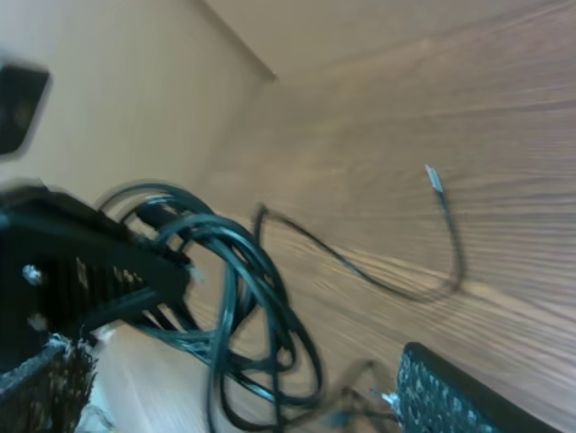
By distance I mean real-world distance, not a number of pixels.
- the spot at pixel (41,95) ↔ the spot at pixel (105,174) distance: 765 mm
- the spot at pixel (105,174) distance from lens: 862 mm
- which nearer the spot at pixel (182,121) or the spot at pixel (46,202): the spot at pixel (46,202)
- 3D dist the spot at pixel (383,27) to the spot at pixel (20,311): 703 mm
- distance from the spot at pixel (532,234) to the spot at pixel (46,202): 388 mm
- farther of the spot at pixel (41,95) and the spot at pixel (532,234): the spot at pixel (532,234)
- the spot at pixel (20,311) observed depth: 147 mm
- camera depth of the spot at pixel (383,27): 690 mm
